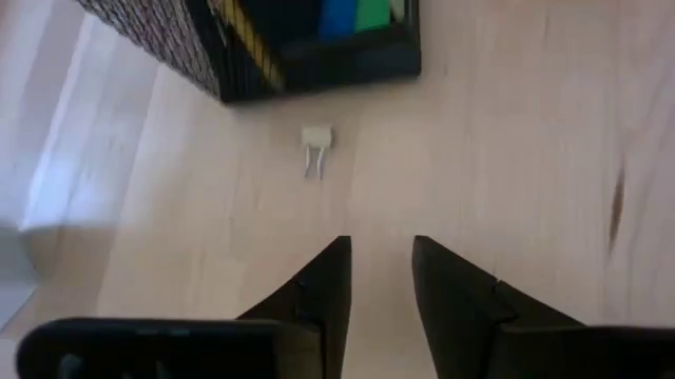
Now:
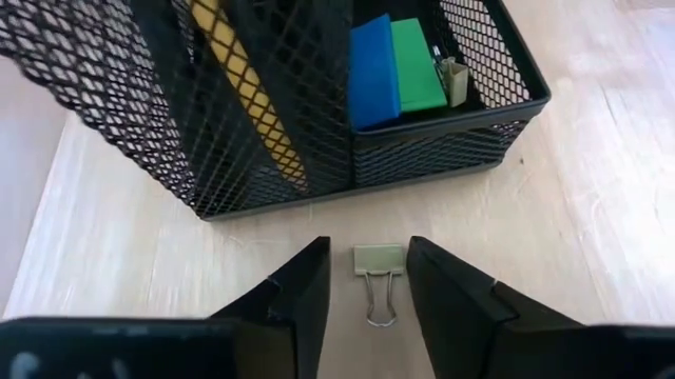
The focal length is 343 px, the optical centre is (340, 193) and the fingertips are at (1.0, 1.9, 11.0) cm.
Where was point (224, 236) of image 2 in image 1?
[235, 116]
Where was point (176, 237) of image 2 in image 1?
[204, 114]
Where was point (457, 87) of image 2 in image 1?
[399, 6]
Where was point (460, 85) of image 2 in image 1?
[401, 4]
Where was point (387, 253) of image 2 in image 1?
[322, 134]
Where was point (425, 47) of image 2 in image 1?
out of view
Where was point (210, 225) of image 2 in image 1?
[227, 108]
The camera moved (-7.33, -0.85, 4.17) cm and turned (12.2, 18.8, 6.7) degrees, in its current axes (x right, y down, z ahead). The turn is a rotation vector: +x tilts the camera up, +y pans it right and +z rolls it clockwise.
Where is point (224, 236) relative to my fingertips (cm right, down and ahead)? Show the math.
Match in image 1: (235, 116)
Lens distortion: small
Corrected for the turn = (235, 116) rotated by (-12.2, -18.8, -6.7) degrees = (91, 206)
Disparity in x = 91 - 224 = -133 px
Pixels from centre = 91 - 340 = -249 px
Depth = (focal length * move right - pixels from centre * move ahead) / disparity = (343 * (-7.33) - (-249) * 4.17) / (-133) = (-2514.19 - (-1038.33)) / (-133) = -1475.86 / (-133) = 11.1 cm
Right of the camera = (x - centre x) * depth / focal length = (224 - 340) * 11.1 / 343 = -3.8 cm
Down from the camera = (y - centre y) * depth / focal length = (236 - 193) * 11.1 / 343 = 1.4 cm
Offset = (right, down, depth) - fingertips = (-3.8, 1.4, 11.1) - (1.0, 1.9, 11.0) = (-4.8, -0.5, 0.1) cm
Between the fingers? maybe
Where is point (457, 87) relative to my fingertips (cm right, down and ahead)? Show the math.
Match in image 1: (399, 6)
Lens distortion: small
Corrected for the turn = (399, 6) rotated by (-12.2, -18.8, -6.7) degrees = (269, 93)
Disparity in x = 269 - 457 = -188 px
Pixels from centre = 269 - 340 = -71 px
Depth = (focal length * move right - pixels from centre * move ahead) / disparity = (343 * (-7.33) - (-71) * 4.17) / (-188) = (-2514.19 - (-296.07)) / (-188) = -2218.12 / (-188) = 11.8 cm
Right of the camera = (x - centre x) * depth / focal length = (457 - 340) * 11.8 / 343 = 4.0 cm
Down from the camera = (y - centre y) * depth / focal length = (87 - 193) * 11.8 / 343 = -3.6 cm
Offset = (right, down, depth) - fingertips = (4.0, -3.6, 11.8) - (1.0, 1.9, 11.0) = (3.0, -5.5, 0.8) cm
Between the fingers? no
